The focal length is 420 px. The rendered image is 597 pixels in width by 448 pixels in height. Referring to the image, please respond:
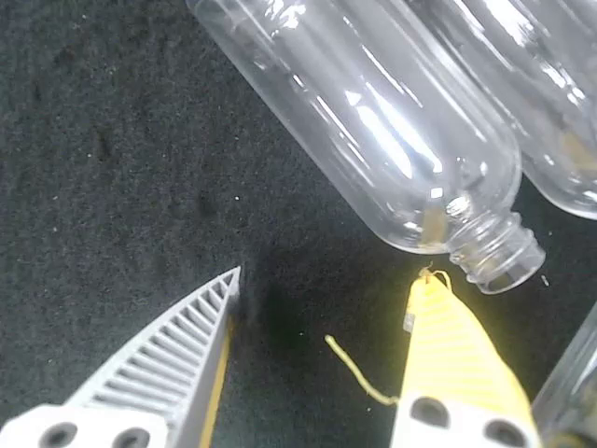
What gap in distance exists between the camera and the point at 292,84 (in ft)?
0.437

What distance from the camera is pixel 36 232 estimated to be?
144mm

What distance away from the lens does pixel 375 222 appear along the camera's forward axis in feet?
0.421

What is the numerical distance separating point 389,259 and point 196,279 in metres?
0.062

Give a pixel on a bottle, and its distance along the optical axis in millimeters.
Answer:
(373, 120), 119 millimeters

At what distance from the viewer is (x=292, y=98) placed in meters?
0.134

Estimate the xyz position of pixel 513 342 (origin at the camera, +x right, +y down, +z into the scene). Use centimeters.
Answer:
(6.9, 3.7, 13.0)

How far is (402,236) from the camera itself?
4.89 inches

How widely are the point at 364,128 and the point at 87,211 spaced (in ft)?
0.312

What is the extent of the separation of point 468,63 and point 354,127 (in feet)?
0.130

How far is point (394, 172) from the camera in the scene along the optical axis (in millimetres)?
117

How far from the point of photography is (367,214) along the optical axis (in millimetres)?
130

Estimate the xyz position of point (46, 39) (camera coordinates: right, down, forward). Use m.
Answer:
(-0.085, -0.063, 0.150)

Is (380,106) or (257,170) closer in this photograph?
(380,106)

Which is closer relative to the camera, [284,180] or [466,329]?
[466,329]

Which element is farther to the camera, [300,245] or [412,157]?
[300,245]

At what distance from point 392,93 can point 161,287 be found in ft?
0.306

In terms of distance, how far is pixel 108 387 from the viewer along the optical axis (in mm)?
82
